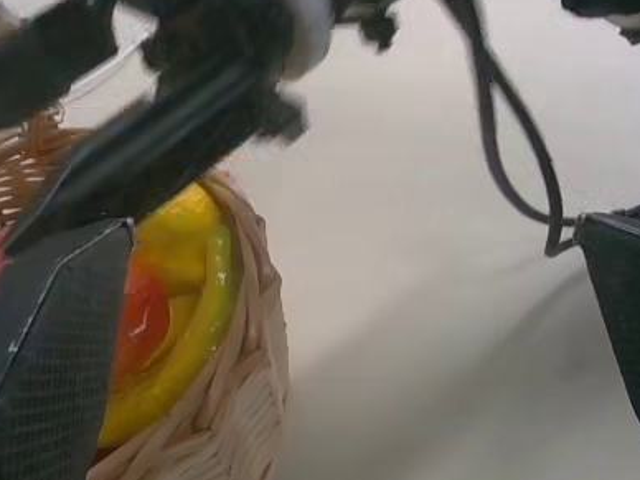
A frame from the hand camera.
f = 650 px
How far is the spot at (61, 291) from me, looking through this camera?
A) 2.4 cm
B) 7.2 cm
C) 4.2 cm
B
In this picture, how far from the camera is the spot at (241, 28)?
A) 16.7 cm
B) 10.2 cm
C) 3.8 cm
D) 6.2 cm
A
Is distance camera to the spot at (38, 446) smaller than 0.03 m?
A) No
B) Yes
A
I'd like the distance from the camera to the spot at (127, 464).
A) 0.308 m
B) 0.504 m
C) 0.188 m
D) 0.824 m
C
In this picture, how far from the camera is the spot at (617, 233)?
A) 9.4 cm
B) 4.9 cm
A
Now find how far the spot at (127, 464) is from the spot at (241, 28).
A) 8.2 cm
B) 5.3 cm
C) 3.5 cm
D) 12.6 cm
D
